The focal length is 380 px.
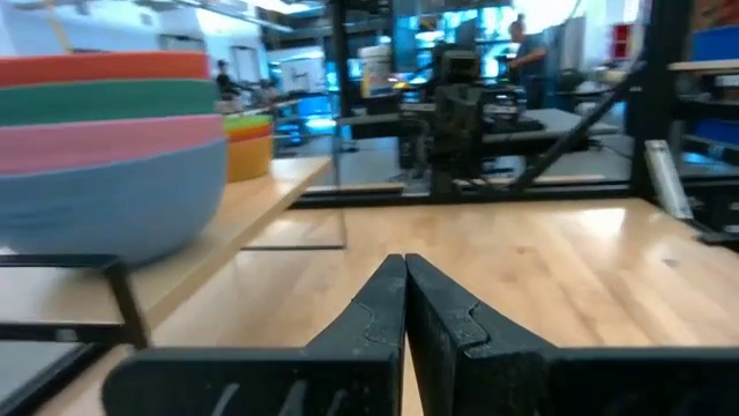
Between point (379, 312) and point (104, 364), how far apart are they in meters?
0.435

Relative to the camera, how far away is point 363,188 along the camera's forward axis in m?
0.851

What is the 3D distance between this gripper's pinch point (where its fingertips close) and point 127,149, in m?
0.172

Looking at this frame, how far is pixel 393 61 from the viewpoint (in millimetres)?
1165

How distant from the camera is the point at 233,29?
4375 mm

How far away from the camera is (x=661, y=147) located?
2.125ft

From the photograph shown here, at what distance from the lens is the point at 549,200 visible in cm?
71.2

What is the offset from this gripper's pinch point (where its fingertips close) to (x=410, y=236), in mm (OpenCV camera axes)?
(52, 20, 508)

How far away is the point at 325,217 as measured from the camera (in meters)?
0.736

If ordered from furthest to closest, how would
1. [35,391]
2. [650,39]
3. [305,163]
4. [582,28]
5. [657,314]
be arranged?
[582,28], [650,39], [305,163], [657,314], [35,391]

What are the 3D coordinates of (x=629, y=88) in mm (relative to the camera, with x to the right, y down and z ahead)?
(446, -214, 642)

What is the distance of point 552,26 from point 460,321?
4.118 m

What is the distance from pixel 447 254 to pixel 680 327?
0.882ft

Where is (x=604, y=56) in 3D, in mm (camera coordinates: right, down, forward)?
(2190, -1474, 3497)

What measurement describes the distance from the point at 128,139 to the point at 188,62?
0.197 ft

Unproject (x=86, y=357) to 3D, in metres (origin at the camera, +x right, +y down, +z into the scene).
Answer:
(-0.294, 0.149, 0.380)

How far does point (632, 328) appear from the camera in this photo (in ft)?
1.170

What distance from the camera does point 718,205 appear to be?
26.33 inches

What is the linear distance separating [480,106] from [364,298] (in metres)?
0.524

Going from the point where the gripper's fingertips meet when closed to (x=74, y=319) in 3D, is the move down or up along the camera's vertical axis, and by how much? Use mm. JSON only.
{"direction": "down", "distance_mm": 37}

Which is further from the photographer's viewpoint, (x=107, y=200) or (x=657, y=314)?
(x=657, y=314)

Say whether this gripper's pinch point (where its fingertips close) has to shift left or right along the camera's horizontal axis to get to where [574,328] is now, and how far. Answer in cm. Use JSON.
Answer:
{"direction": "right", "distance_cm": 18.8}

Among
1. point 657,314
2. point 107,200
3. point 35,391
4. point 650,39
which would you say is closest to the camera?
point 107,200

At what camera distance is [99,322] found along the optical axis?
190mm

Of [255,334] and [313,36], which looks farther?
[313,36]

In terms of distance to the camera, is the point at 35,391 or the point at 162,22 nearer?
the point at 35,391

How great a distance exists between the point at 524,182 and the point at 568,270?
0.294m
